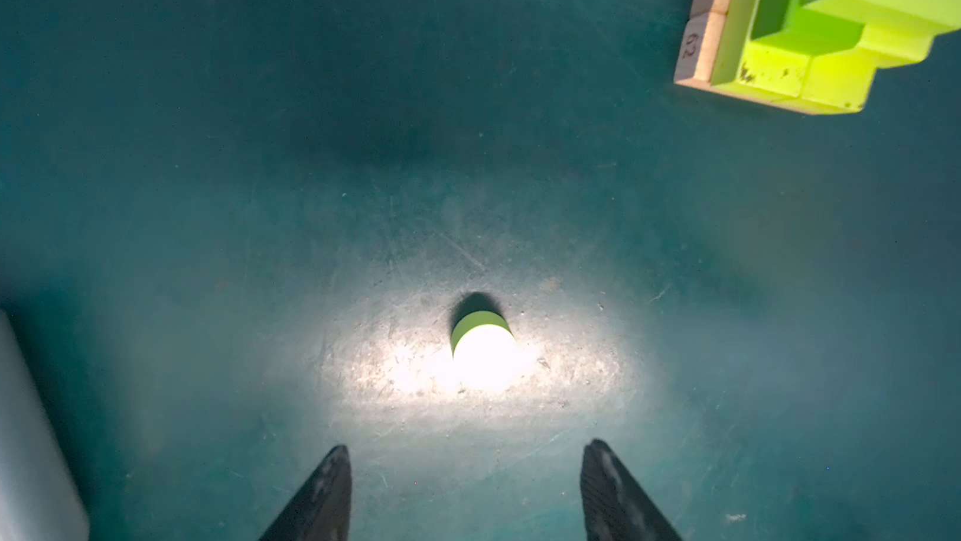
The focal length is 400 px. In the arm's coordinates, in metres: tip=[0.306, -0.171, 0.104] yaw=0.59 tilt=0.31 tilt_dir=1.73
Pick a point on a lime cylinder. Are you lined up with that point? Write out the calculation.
Lime cylinder: at (482, 349)
Where the gripper would land: (438, 299)
Gap right in the picture ≈ 0.018 m
Gap up in the picture ≈ -0.017 m
Picture right, in the arm's axes = (cos(yaw), sin(yaw)) = (cos(0.59), sin(0.59)) = (0.831, 0.556)
Picture up, in the arm's axes = (-sin(yaw), cos(yaw)) = (-0.556, 0.831)
Move = gap right · picture right + gap up · picture up = 0.018 · (0.831, 0.556) + (-0.017) · (-0.556, 0.831) = (0.024, -0.004) m
Target = tip + move = (0.306, -0.171) + (0.024, -0.004) = (0.330, -0.175) m
Length of the move = √(0.024² + (-0.004)²) = 0.024 m
Lined up (within 0.02 m)? 0.024 ≥ 0.02, so no
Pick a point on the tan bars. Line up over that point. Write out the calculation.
Tan bars: at (705, 20)
Where the gripper would land: (438, 299)
Gap right in the picture ≈ 0.110 m
Gap up in the picture ≈ 0.113 m
Picture right, in the arm's axes = (cos(yaw), sin(yaw)) = (cos(0.59), sin(0.59)) = (0.831, 0.556)
Picture up, in the arm's axes = (-sin(yaw), cos(yaw)) = (-0.556, 0.831)
Move = gap right · picture right + gap up · picture up = 0.110 · (0.831, 0.556) + 0.113 · (-0.556, 0.831) = (0.029, 0.155) m
Target = tip + move = (0.306, -0.171) + (0.029, 0.155) = (0.335, -0.016) m
Length of the move = √(0.029² + 0.155²) = 0.158 m
Lined up to begin with (within 0.02 m)? 0.158 ≥ 0.02, so no
